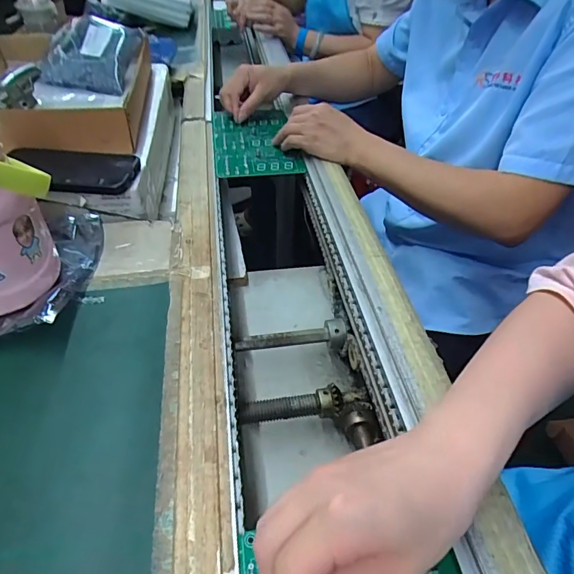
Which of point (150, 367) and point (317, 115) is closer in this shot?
point (150, 367)

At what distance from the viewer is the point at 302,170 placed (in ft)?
2.002

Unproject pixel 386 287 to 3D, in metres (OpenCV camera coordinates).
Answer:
(0.094, 0.000, 0.421)

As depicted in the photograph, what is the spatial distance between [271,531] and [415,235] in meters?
0.584

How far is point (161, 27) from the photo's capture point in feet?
3.724

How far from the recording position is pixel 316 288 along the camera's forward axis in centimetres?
59.0

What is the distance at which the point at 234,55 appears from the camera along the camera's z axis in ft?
4.524

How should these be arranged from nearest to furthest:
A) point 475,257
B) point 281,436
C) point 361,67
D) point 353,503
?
1. point 353,503
2. point 281,436
3. point 475,257
4. point 361,67

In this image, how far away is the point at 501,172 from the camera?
50.2 centimetres

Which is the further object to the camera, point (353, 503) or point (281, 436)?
point (281, 436)

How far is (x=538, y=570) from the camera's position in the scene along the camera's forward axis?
25.3 centimetres

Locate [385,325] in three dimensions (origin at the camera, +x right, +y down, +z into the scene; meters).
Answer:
(0.087, 0.034, 0.392)

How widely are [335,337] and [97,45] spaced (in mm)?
595

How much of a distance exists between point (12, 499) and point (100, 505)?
5.6 centimetres

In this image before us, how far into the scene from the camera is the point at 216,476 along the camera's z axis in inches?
11.47

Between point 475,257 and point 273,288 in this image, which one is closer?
point 273,288

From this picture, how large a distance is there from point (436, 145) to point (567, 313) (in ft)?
1.211

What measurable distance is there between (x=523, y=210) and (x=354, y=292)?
22.2cm

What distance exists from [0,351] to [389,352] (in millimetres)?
315

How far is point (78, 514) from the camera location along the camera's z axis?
27.0 cm

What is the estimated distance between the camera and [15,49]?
28.89 inches

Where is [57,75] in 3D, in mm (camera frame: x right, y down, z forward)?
(-367, -338, 709)

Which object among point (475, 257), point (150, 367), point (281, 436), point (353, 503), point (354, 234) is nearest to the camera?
point (353, 503)
